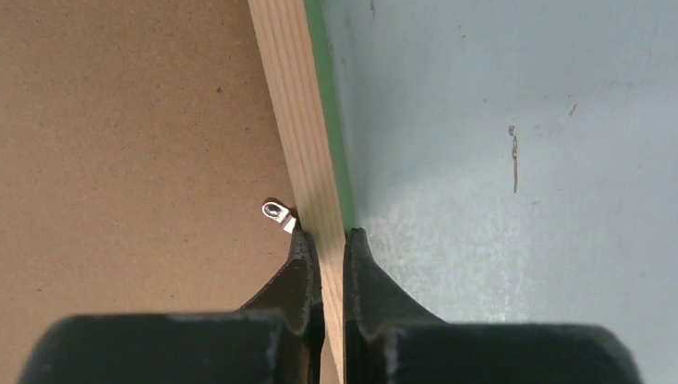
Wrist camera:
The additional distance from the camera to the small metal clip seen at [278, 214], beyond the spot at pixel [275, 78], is 4.0 centimetres.
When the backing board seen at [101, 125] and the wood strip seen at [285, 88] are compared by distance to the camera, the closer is the wood strip.
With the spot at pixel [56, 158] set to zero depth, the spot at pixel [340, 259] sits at -5.2 centimetres.
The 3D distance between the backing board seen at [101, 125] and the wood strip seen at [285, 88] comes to 8.1 centimetres.
